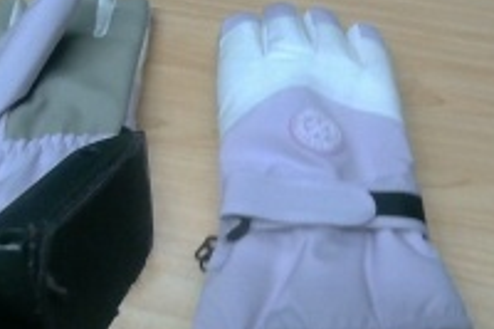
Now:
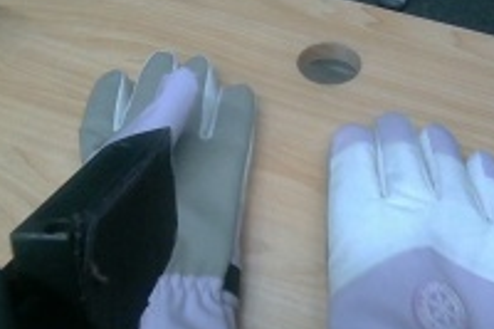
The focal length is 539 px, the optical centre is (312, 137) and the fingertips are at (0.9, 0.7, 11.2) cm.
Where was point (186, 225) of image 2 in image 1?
[80, 98]
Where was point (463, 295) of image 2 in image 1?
[338, 120]
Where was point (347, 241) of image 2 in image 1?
[232, 93]
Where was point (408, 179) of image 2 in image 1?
[287, 38]
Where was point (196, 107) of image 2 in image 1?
[88, 8]
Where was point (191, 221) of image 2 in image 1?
[84, 93]
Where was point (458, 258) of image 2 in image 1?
[334, 95]
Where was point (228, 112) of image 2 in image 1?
[122, 15]
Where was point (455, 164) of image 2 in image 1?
[334, 29]
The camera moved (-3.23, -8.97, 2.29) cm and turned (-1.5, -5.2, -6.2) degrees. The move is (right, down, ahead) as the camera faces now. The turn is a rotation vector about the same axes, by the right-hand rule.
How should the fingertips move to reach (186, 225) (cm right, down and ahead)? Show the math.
Same point in image 1: (80, 98)
Lens distortion: small
With the camera's turn undone = (80, 98) rotated by (1.5, 5.2, 6.2) degrees = (141, 64)
Disparity in y = 64 - 225 = -161 px
Pixels from centre = 64 - 137 = -73 px
Depth = (focal length * move down - pixels from centre * move ahead) / disparity = (539 * (-8.97) - (-73) * 2.29) / (-161) = (-4834.83 - (-167.17)) / (-161) = -4667.66 / (-161) = 29.0 cm
Right of the camera = (x - centre x) * depth / focal length = (186 - 312) * 29.0 / 539 = -6.8 cm
Down from the camera = (y - centre y) * depth / focal length = (225 - 137) * 29.0 / 539 = 4.7 cm
From the fingertips = (right, down, depth) - fingertips = (-6.8, 4.7, 29.0) - (0.9, 0.7, 11.2) = (-7.7, 4.0, 17.8) cm
Between the fingers? no
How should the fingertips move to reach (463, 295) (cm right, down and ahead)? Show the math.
Same point in image 1: (338, 120)
Lens distortion: small
With the camera's turn undone = (338, 120) rotated by (1.5, 5.2, 6.2) degrees = (390, 111)
Disparity in y = 111 - 295 = -184 px
Pixels from centre = 111 - 137 = -26 px
Depth = (focal length * move down - pixels from centre * move ahead) / disparity = (539 * (-8.97) - (-26) * 2.29) / (-184) = (-4834.83 - (-59.54)) / (-184) = -4775.29 / (-184) = 26.0 cm
Right of the camera = (x - centre x) * depth / focal length = (463 - 312) * 26.0 / 539 = 7.3 cm
Down from the camera = (y - centre y) * depth / focal length = (295 - 137) * 26.0 / 539 = 7.6 cm
From the fingertips = (right, down, depth) - fingertips = (7.3, 7.6, 26.0) - (0.9, 0.7, 11.2) = (6.4, 6.9, 14.8) cm
Between the fingers? no
